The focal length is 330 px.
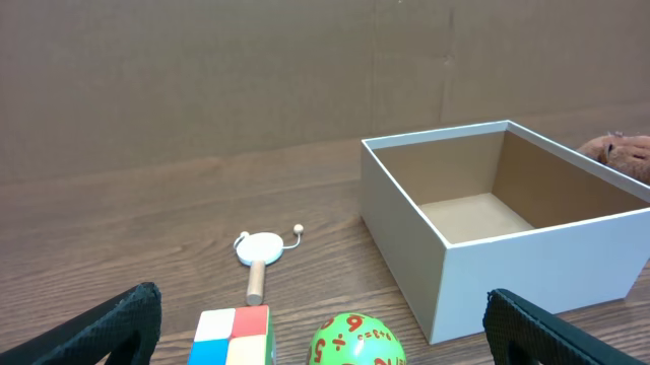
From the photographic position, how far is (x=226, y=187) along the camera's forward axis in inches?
19.64

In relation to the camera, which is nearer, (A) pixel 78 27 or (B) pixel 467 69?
(A) pixel 78 27

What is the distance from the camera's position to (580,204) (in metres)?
0.314

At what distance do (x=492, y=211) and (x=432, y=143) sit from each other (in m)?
0.121

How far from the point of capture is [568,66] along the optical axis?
663mm

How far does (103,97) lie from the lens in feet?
1.660

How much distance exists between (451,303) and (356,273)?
4.53 inches

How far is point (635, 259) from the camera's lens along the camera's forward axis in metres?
0.259

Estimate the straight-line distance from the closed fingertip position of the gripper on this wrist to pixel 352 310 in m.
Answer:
0.217

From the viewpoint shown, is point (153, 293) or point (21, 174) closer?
point (153, 293)

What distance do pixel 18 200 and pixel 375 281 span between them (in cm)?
54.3

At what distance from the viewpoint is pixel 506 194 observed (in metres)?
0.415

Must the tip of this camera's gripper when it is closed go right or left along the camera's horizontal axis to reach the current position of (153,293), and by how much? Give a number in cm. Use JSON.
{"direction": "left", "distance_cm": 4.7}

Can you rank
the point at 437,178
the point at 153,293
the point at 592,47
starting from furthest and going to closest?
1. the point at 592,47
2. the point at 437,178
3. the point at 153,293

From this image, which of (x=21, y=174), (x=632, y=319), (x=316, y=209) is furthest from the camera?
(x=21, y=174)

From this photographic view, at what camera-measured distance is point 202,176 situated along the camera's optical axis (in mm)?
528

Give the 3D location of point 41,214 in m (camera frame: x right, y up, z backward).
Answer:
(-0.399, -0.043, -0.456)

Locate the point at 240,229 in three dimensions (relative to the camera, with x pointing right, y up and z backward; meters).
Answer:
(-0.107, -0.057, -0.408)

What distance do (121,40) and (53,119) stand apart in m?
0.169

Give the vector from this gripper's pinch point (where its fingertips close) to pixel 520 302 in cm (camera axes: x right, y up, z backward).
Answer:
(5.0, 0.4, 1.3)

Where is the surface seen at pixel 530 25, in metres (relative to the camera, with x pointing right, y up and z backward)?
(0.377, 0.293, -0.603)

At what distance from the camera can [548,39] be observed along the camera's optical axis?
2.049ft

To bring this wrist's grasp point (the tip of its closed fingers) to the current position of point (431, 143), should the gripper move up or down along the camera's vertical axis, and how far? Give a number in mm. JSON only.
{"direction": "up", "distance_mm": 81}

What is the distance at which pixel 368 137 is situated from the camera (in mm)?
640

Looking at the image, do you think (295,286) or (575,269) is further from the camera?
(295,286)

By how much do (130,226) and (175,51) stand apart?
268mm

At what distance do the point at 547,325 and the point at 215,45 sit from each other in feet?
1.785
